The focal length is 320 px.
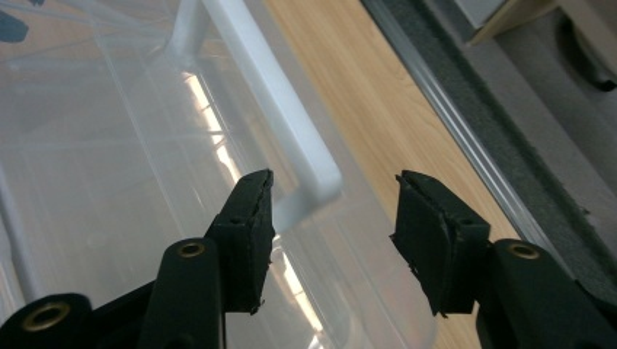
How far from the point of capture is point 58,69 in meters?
0.372

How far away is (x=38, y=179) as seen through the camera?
333 millimetres

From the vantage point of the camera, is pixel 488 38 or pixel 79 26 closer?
pixel 79 26

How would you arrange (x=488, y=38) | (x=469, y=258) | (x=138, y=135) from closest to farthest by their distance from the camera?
(x=469, y=258) < (x=138, y=135) < (x=488, y=38)

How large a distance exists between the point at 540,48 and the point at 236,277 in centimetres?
184.4

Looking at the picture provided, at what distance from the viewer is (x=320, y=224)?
0.378m

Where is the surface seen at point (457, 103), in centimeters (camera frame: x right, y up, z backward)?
(59.2, 27.8, -124.7)

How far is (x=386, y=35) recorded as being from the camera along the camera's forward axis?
1287mm

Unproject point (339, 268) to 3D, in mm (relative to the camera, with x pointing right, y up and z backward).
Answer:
(37, -109, -366)

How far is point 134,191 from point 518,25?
1.761 meters

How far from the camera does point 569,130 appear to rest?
1.320 m

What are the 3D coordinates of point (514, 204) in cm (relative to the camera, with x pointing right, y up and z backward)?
(75.7, -11.1, -115.3)

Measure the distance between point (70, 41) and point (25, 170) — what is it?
16.8 centimetres

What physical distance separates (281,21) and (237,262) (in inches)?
17.92

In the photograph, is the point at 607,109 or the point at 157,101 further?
the point at 607,109

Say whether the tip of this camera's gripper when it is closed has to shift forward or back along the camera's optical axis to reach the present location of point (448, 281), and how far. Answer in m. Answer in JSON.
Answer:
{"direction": "back", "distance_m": 0.038}

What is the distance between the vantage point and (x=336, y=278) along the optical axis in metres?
0.362

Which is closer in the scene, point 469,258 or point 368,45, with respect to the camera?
point 469,258

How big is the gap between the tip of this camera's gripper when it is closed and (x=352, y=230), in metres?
0.282

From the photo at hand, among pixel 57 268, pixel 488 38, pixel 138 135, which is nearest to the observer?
pixel 57 268

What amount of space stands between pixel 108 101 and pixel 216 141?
0.441 feet

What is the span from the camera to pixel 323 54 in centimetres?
45.6

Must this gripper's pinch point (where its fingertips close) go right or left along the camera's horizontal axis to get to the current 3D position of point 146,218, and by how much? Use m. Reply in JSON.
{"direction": "left", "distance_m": 0.185}

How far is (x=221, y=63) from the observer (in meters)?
0.418

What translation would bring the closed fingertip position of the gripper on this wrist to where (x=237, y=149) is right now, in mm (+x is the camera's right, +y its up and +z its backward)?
(-94, 37, -275)

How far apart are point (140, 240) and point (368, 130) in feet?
1.012

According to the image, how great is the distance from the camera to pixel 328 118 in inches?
16.74
